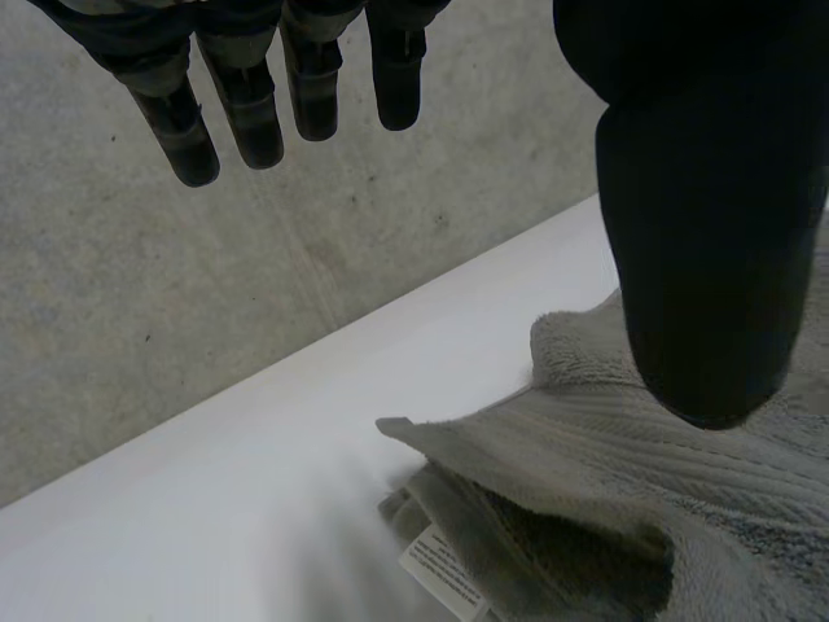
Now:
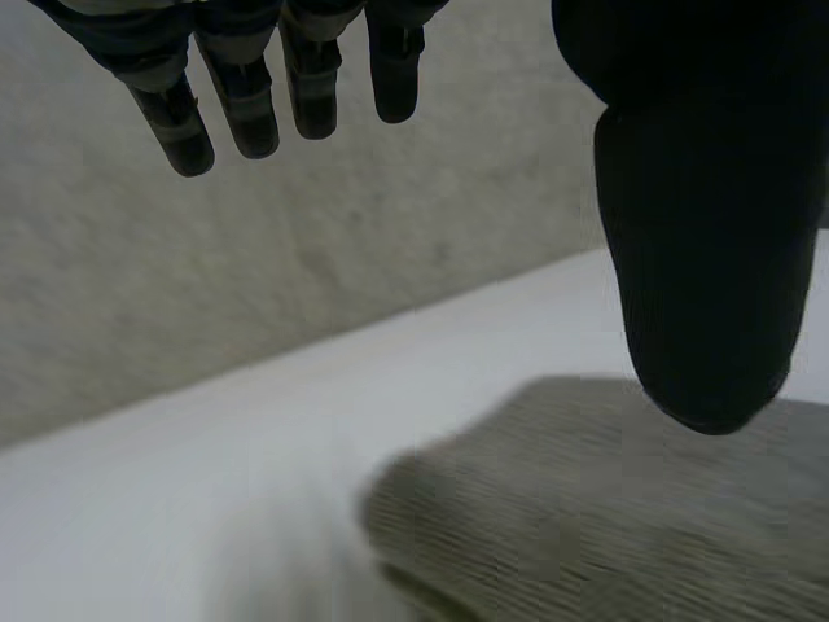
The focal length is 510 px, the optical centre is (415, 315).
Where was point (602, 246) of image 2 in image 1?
[596, 194]
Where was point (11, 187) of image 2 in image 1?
[17, 220]
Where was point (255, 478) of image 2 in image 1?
[311, 450]
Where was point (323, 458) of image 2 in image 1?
[372, 420]
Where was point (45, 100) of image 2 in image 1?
[36, 130]
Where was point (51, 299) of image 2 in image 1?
[73, 325]
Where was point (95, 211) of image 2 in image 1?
[101, 232]
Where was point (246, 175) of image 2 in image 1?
[244, 177]
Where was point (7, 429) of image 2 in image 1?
[53, 458]
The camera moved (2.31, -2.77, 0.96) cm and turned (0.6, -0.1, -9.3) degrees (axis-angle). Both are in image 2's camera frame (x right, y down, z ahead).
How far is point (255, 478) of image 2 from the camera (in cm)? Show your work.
Same point in image 1: (311, 450)
Lens distortion: small
Corrected for the turn = (311, 450) rotated by (-0.6, 0.1, 9.3) degrees = (291, 437)
Shift in y = 437 - 478 = -41 px
Pixels from centre = 437 - 315 = 122 px
Depth = (focal length * move down - pixels from centre * move ahead) / shift = (510 * (-2.77) - 122 * 0.96) / (-41) = (-1412.7 - 117.12) / (-41) = -1529.82 / (-41) = 37.3 cm
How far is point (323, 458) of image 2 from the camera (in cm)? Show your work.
Same point in image 1: (372, 420)
Lens distortion: small
Corrected for the turn = (372, 420) rotated by (-0.6, 0.1, 9.3) degrees = (356, 417)
Shift in y = 417 - 458 = -41 px
Pixels from centre = 417 - 315 = 102 px
Depth = (focal length * move down - pixels from centre * move ahead) / shift = (510 * (-2.77) - 102 * 0.96) / (-41) = (-1412.7 - 97.92) / (-41) = -1510.62 / (-41) = 36.8 cm
